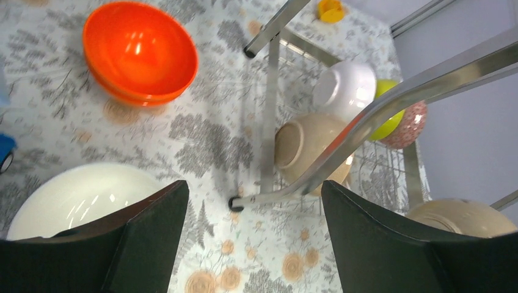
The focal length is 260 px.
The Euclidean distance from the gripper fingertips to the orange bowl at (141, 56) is 9.2 inches.
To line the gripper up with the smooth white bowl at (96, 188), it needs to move 5.6 inches left.
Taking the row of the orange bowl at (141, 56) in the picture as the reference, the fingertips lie below it.
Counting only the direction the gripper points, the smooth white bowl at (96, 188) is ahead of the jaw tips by 1.5 inches.
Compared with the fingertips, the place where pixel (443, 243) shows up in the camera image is lower.
